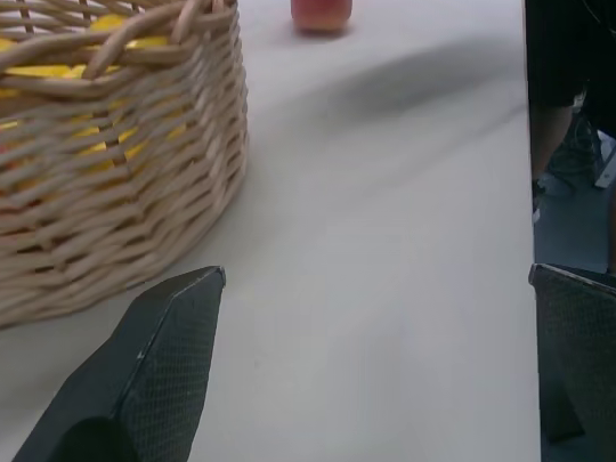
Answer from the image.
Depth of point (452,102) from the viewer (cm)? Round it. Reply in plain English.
From the lens, point (452,102) is about 33 cm away.

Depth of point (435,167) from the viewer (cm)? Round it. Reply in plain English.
From the lens, point (435,167) is about 27 cm away.

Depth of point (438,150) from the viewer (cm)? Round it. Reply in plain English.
From the lens, point (438,150) is about 28 cm away.

